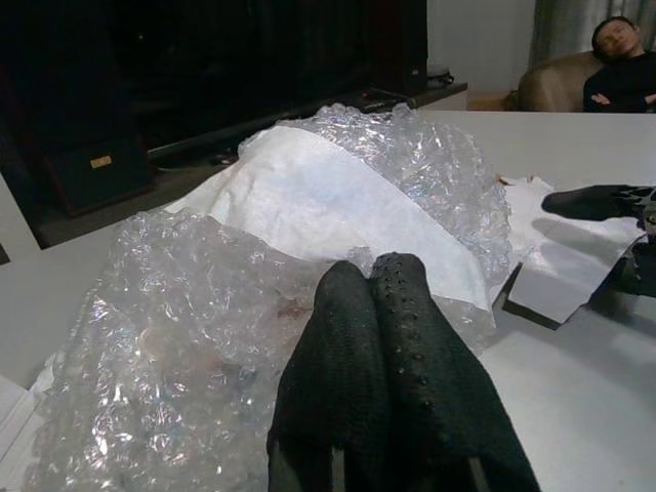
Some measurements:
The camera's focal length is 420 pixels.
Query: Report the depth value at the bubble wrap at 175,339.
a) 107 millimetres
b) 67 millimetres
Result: a
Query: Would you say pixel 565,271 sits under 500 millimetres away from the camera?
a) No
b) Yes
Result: b
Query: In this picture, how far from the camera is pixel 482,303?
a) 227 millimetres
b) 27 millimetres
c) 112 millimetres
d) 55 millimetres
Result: c
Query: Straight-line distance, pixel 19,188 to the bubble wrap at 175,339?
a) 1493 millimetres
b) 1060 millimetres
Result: b
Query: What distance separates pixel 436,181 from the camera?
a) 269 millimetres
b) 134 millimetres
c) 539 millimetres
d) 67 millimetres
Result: b
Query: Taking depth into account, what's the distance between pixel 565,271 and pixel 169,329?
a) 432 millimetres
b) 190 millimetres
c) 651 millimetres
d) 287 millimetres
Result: d
